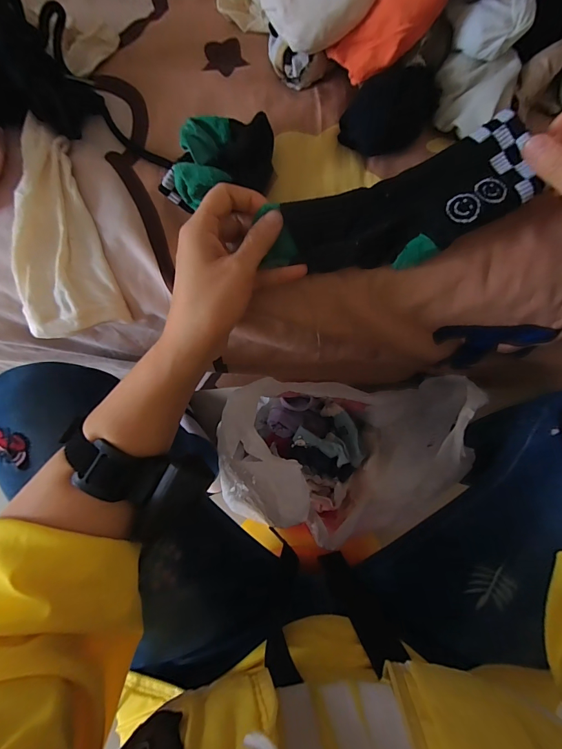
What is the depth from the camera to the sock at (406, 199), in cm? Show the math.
Edges: (260, 267), (525, 163)
Real size across the view ≈ 21.9 cm
Size in pixels = √((525 - 260)² + (267 - 163)²) = 285 px
Focal length ≈ 370 px
Distance = focal length · real size / size in pixels = 370 · 21.9 / 285 = 28.4 cm
